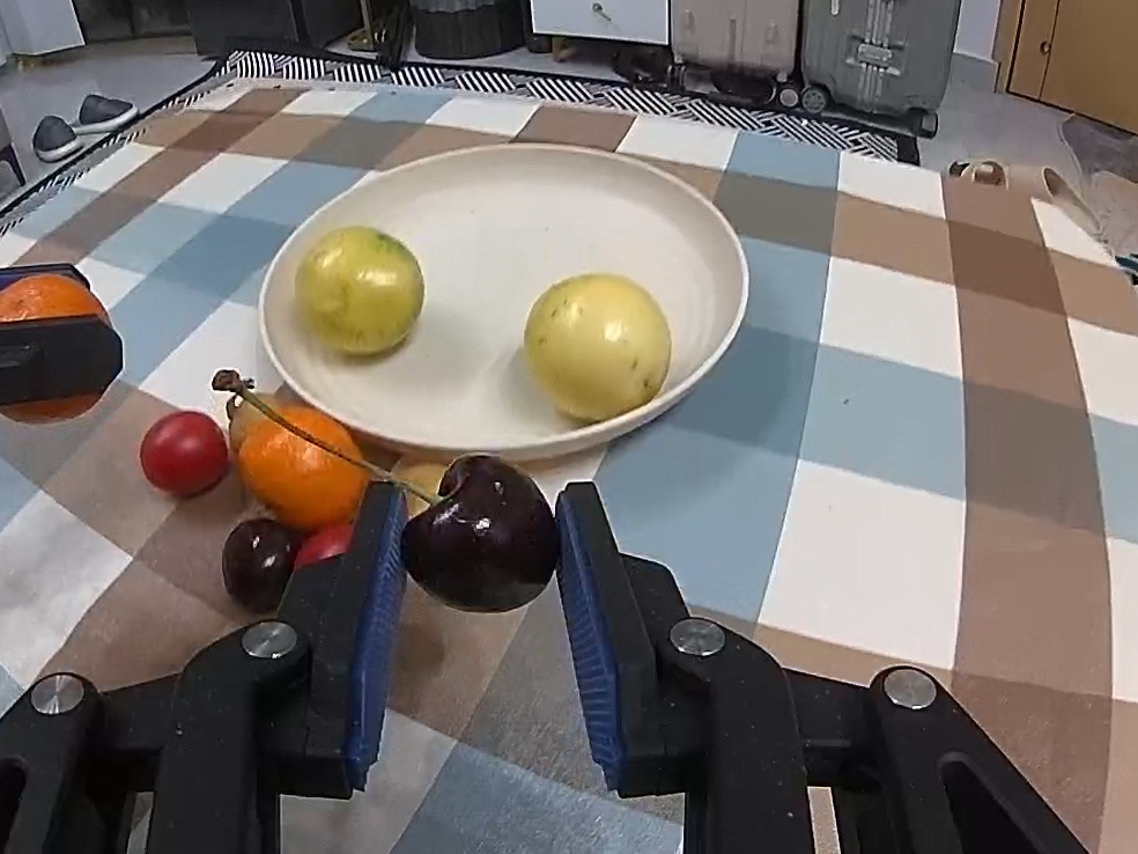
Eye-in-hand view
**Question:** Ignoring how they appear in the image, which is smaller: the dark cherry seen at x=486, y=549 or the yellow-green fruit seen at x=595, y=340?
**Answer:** the dark cherry

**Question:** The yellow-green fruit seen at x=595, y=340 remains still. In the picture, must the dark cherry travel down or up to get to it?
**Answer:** up

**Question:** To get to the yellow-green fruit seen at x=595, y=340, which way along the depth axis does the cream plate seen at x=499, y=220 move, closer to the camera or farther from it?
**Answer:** closer

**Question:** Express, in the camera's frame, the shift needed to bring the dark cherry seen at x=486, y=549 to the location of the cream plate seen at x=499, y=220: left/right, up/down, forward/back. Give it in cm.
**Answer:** 0.9 cm right, then 9.2 cm up, then 23.7 cm forward

